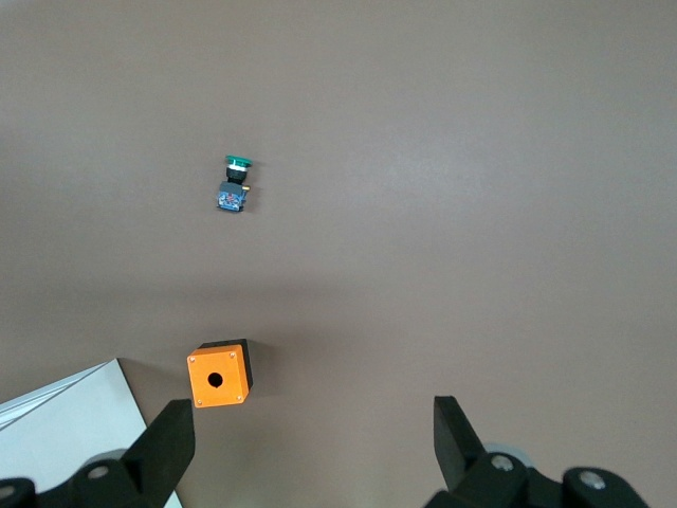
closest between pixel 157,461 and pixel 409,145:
Pixel 157,461.
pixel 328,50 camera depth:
598mm.
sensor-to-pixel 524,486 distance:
97mm.
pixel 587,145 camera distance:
604mm.
